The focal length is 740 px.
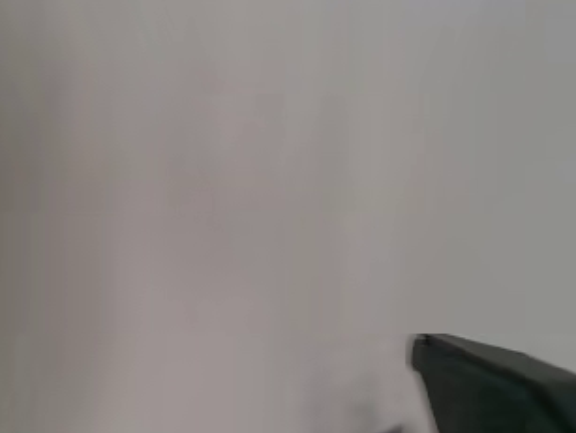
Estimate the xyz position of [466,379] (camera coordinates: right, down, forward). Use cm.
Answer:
(2.1, 1.9, 9.1)

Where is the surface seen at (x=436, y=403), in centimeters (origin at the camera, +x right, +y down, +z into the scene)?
(1.9, 2.5, 10.0)

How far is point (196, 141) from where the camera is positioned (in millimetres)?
201

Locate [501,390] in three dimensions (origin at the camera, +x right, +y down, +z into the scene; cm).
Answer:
(2.2, 1.9, 8.2)

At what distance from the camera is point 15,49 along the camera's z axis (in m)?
0.199

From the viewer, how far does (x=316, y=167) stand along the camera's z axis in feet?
0.681

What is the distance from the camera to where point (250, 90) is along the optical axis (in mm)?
214

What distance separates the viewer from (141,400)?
0.161 metres

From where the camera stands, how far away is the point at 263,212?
0.196 metres

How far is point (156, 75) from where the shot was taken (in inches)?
8.18

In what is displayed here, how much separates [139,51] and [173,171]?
40 millimetres

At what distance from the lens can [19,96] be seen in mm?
192

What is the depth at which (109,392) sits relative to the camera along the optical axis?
0.521ft
